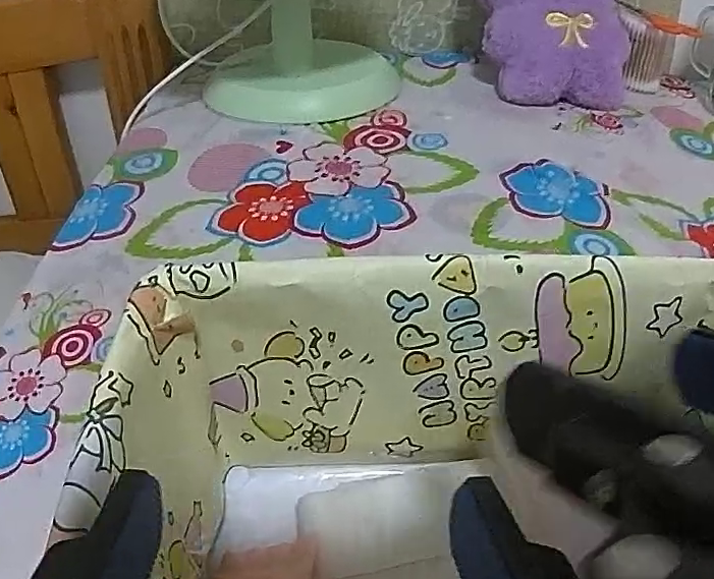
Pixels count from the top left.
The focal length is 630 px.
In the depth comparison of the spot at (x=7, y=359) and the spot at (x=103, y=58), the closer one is the spot at (x=7, y=359).
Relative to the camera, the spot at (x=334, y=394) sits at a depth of 19.7 centimeters.
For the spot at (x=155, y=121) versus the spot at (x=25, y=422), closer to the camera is the spot at (x=25, y=422).
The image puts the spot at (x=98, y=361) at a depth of 28.3 centimeters.
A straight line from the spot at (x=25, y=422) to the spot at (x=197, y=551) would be 12.8 centimeters long.
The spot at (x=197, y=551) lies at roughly 17.7 centimeters from the camera.
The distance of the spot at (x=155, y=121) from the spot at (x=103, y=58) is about 15.7 centimeters.
